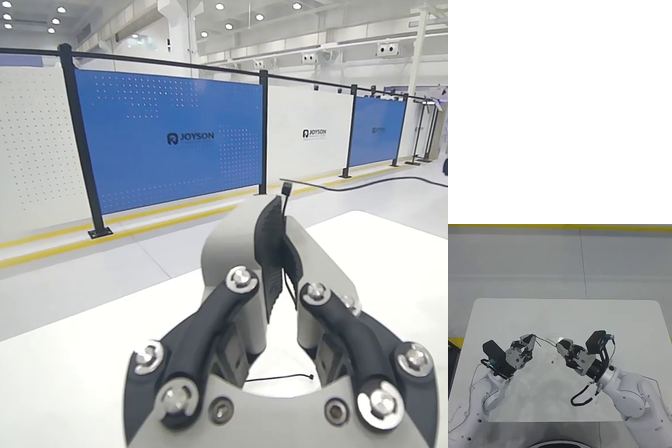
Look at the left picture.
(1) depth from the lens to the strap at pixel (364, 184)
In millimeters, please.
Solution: Roughly 2989 millimeters
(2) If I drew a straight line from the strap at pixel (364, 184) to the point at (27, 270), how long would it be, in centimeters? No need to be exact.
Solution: Roughly 309 centimeters
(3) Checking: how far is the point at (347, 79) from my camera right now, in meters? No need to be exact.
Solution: Roughly 5.28 meters
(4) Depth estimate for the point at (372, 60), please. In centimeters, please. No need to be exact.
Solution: Roughly 499 centimeters
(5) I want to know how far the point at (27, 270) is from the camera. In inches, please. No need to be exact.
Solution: Roughly 70 inches
